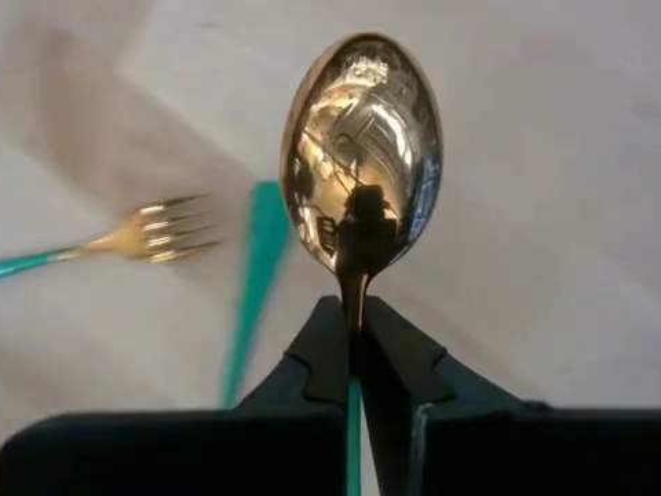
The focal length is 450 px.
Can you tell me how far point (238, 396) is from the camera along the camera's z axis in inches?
7.13

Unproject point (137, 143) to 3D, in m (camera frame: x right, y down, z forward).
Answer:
(-0.077, -0.041, 0.174)

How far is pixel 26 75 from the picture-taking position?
178mm

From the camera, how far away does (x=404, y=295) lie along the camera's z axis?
0.164 m

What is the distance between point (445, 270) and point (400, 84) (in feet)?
0.269

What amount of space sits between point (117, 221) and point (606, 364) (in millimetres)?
189

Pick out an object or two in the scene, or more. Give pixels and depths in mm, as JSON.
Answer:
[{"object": "loose green handle", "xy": [256, 276], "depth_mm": 172}, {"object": "fork", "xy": [37, 262], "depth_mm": 188}, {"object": "spoon", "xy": [362, 152], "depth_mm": 93}]

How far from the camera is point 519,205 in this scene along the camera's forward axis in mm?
154

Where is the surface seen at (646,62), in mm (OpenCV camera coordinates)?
(98, -57, 142)

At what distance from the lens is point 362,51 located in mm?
97

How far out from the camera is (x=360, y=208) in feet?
0.307

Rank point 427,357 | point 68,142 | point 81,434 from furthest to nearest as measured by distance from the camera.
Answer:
point 68,142
point 427,357
point 81,434

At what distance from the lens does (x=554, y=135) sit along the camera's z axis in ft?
0.490

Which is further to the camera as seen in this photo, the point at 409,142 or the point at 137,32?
the point at 137,32

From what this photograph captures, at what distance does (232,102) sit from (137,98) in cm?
4.0

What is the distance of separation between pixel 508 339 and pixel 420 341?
9.2 cm

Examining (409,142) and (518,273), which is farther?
(518,273)

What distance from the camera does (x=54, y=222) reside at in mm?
185
